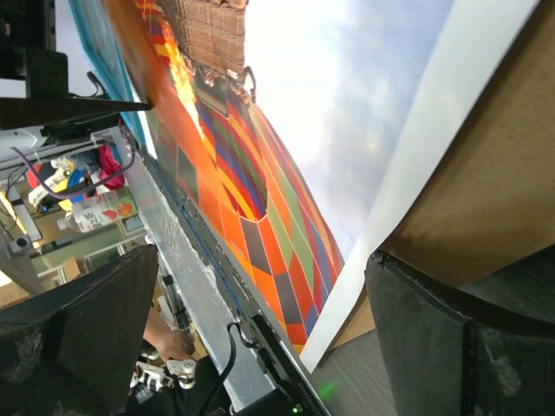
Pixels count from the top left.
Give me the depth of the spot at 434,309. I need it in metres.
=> Depth: 0.089 m.
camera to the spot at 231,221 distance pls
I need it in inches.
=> 13.0 in from the camera.
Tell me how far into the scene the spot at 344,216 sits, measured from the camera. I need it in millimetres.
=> 160 mm, roughly.
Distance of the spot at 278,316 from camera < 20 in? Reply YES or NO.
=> YES
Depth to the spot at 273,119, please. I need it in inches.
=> 7.0 in from the camera.
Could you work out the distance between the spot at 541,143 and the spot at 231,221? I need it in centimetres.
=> Best guess: 26.7 cm.
